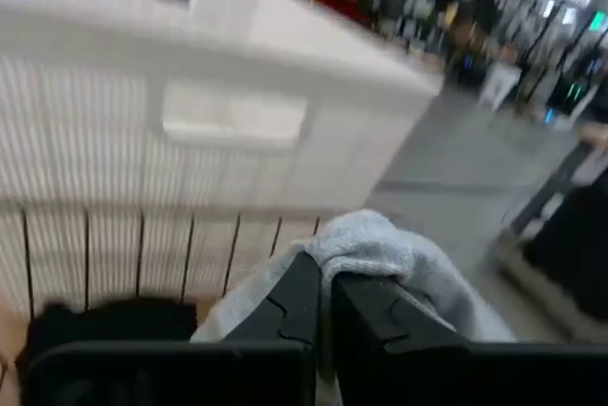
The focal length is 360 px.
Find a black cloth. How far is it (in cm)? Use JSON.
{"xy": [584, 252], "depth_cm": 138.2}
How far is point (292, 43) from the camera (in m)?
0.413
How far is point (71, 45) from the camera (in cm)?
14.6
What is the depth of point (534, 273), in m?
1.523
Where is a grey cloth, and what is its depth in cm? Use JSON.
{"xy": [359, 246], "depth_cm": 9.3}
